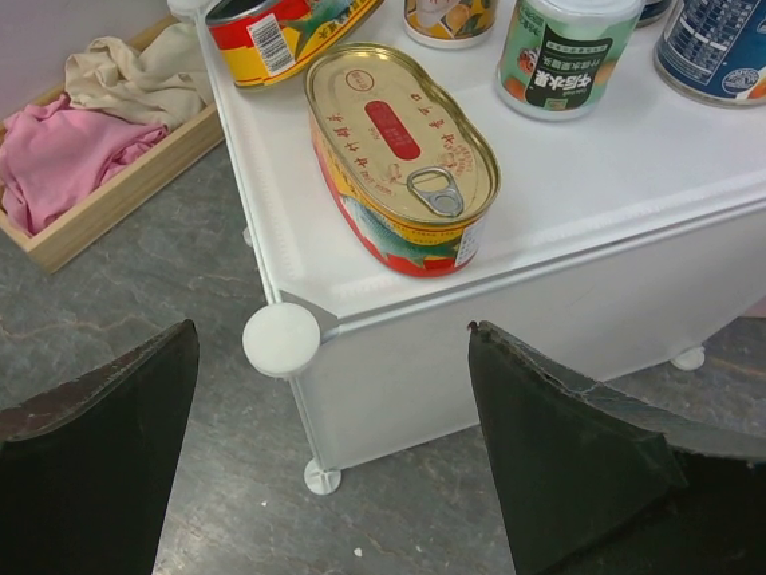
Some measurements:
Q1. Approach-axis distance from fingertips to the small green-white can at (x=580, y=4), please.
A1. 20.1cm

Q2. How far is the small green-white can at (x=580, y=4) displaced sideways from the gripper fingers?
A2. 13.0cm right

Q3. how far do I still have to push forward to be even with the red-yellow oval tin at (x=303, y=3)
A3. 22.8cm

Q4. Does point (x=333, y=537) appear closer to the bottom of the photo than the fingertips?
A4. yes

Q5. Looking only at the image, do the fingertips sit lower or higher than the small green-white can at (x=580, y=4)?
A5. lower

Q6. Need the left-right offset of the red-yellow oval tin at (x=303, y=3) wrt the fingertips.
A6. 1.7cm left

